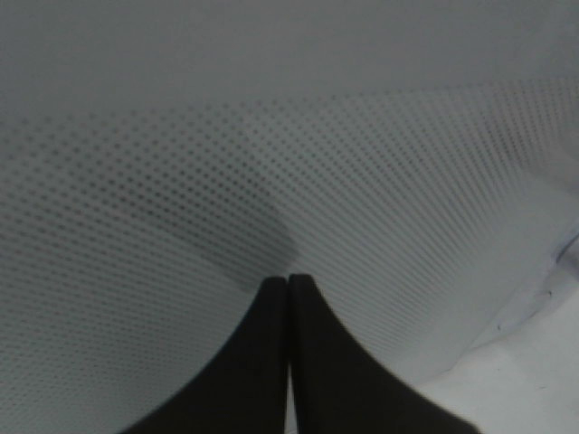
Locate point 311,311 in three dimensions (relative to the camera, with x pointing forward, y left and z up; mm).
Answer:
(95, -5, -24)

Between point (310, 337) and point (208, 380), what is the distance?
0.021 meters

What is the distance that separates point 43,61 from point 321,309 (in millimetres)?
70

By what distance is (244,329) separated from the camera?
0.292ft

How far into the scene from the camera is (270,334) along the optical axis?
0.087 metres

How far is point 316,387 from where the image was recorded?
0.069 metres

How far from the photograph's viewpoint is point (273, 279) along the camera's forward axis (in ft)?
0.368

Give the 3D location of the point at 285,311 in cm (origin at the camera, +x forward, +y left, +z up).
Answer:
(9.7, 0.1, -2.5)

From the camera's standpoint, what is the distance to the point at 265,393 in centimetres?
6.8

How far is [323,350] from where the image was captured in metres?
0.081

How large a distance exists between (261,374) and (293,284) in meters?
0.037

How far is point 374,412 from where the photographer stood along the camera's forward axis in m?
0.061

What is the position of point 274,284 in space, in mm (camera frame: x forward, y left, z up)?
(110, 3, -21)

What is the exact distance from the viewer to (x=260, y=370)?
0.246 ft

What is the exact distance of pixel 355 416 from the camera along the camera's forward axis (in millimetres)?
60
